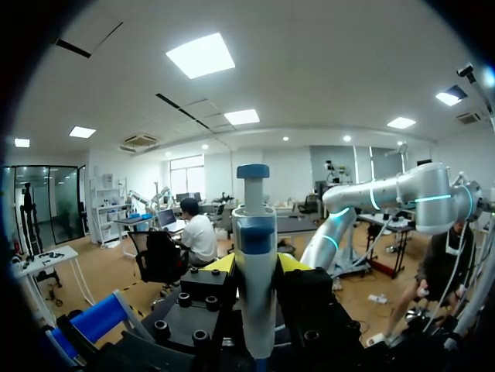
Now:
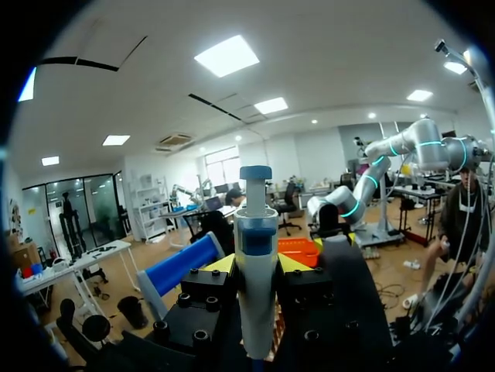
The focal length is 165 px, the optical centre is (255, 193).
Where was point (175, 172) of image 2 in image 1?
[138, 174]
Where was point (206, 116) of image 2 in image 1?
[173, 119]
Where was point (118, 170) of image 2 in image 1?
[83, 163]
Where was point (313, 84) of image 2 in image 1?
[290, 100]
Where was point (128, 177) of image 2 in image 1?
[90, 174]
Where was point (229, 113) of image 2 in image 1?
[197, 120]
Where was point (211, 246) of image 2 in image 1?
[118, 307]
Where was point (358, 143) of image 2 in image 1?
[329, 167]
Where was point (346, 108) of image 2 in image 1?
[321, 128]
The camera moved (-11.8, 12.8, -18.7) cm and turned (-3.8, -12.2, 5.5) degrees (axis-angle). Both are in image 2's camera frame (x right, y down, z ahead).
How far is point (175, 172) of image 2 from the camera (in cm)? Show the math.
Match in image 1: (138, 174)
Lens distortion: too large to triangulate
Estimated depth ≈ 538.3 cm
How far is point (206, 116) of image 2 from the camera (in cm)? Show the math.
Match in image 1: (173, 119)
Lens distortion: too large to triangulate
Estimated depth ≈ 305.3 cm
